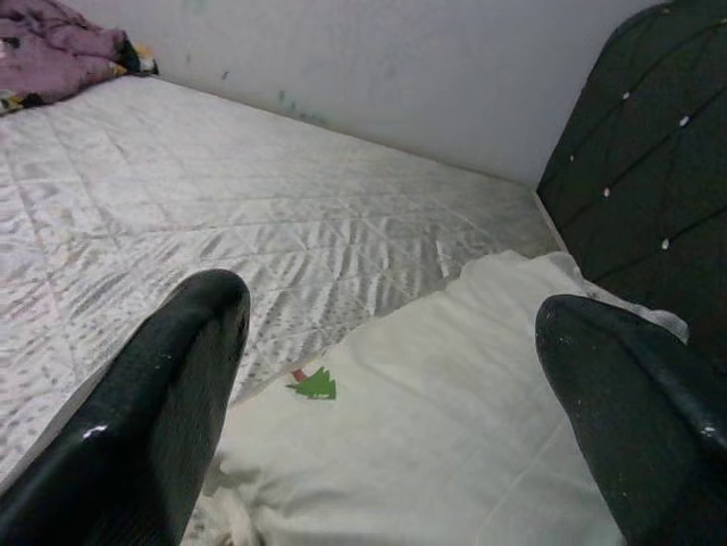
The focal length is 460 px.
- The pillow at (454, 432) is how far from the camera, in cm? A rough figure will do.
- around 36 cm
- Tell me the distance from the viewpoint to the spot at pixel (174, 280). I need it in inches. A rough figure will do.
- around 26 in
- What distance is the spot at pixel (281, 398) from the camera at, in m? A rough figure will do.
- around 0.39 m
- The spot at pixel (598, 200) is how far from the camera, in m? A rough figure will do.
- around 1.02 m
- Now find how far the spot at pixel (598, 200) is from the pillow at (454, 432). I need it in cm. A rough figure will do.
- around 85 cm
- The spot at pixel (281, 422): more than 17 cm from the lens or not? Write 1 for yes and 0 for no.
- 1
